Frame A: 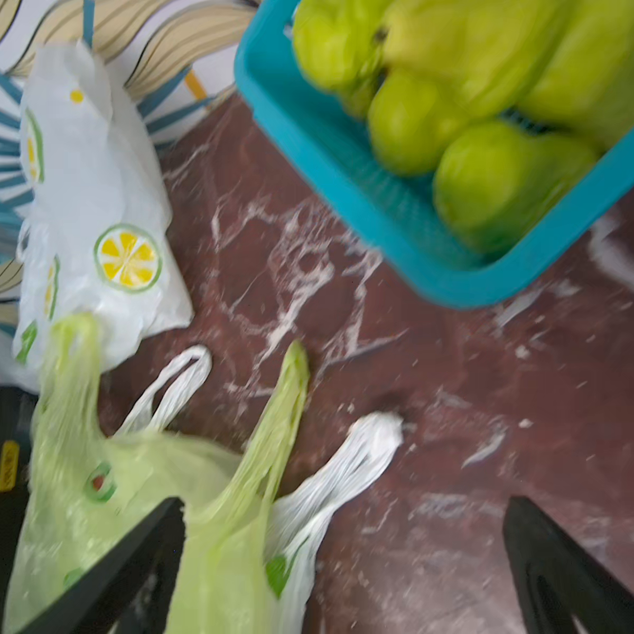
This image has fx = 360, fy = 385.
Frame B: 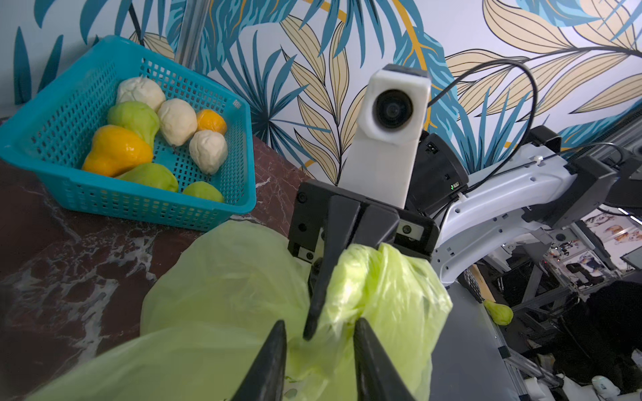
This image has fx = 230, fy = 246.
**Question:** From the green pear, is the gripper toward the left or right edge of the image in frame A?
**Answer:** left

